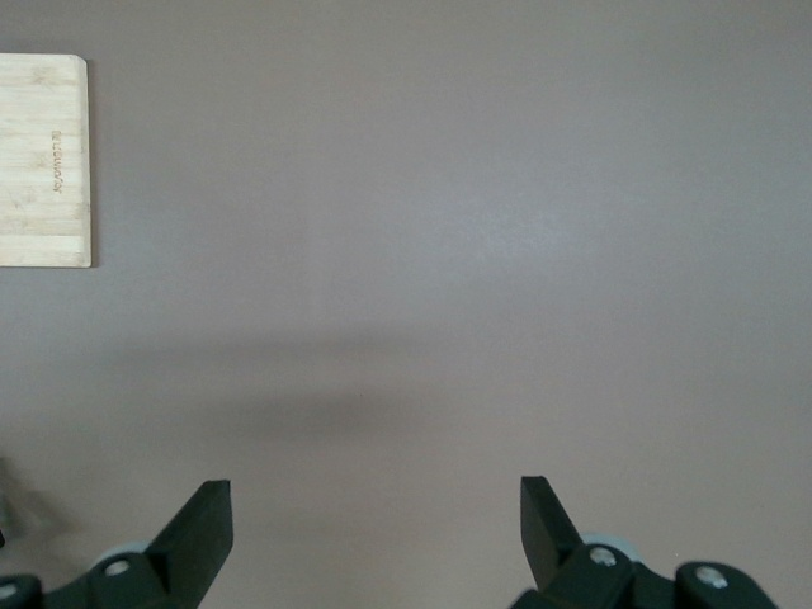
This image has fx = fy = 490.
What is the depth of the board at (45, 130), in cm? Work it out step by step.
Real size: about 23.8 cm
Opposite edges: (45, 55), (45, 265)
Size in pixels = 265 - 55 = 210 px
Depth = focal length * real size / size in pixels = 490 * 23.8 / 210 = 55.5 cm
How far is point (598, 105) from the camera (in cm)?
55.3
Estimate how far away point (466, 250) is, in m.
0.567
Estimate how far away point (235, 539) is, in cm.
59.5
